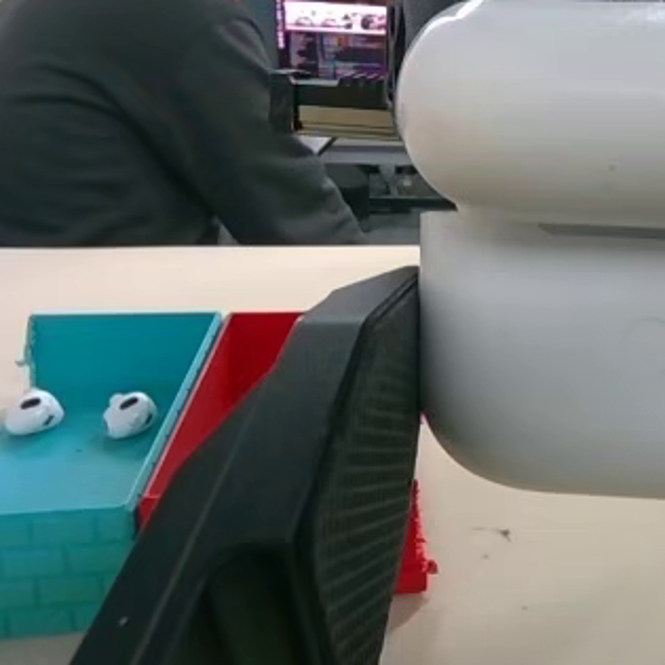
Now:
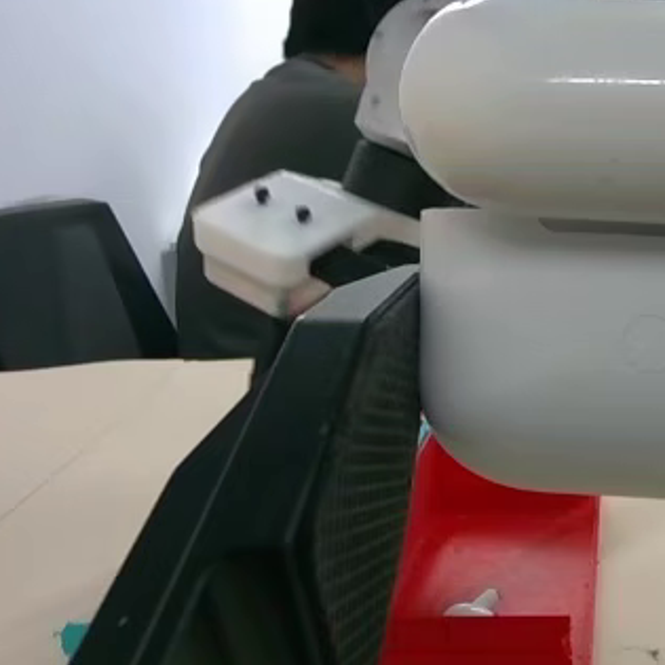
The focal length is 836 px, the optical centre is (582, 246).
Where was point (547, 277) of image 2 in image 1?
moved
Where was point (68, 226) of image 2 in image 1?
out of view
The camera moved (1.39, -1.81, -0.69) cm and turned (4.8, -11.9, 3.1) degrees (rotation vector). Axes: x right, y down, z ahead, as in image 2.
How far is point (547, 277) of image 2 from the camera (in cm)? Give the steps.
Match in image 1: it moved, so can't triangulate
Estimated depth: about 8.6 cm
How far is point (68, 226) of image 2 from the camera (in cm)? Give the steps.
Match in image 1: out of view, so can't triangulate
Estimated depth: about 93.5 cm
